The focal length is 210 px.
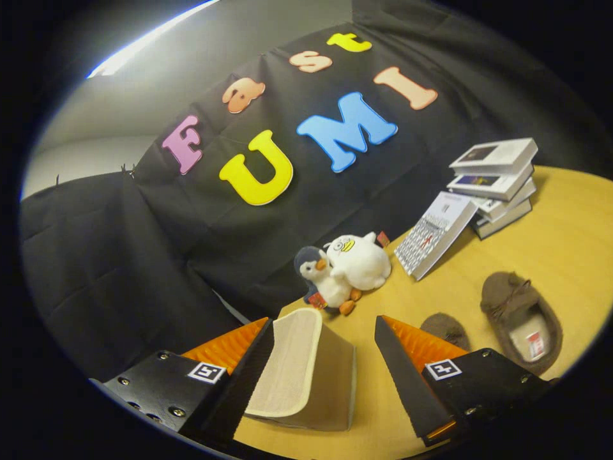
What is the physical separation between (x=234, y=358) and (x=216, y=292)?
1.161 metres

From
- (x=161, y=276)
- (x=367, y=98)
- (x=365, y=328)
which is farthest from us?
(x=161, y=276)

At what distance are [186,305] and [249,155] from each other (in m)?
0.882

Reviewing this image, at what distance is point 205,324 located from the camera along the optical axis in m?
0.855

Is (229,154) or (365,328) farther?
(229,154)

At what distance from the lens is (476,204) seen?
0.381 meters

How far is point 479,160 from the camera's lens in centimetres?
42.6

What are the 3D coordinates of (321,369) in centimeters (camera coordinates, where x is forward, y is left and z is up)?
(24.7, -1.7, -23.9)

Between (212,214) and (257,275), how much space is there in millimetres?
421

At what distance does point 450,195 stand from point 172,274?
1.245 meters

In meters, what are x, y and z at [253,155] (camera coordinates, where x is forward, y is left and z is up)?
(0.900, 0.249, 0.396)

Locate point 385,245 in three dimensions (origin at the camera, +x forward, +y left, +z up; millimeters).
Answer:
(637, -252, -57)

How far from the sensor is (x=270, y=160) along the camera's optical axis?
0.896m

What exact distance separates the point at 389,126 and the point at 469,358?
3.116ft

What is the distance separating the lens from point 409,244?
55.4 centimetres

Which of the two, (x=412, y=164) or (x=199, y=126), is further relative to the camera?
(x=199, y=126)

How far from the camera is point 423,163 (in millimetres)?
754

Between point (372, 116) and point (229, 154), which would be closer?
point (372, 116)

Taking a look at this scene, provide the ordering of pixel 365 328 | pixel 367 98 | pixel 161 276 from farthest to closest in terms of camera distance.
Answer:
pixel 161 276
pixel 367 98
pixel 365 328

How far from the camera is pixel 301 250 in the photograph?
1.958 ft

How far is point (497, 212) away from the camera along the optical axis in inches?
12.70

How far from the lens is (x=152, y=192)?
1006 millimetres

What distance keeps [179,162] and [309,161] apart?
2.482ft
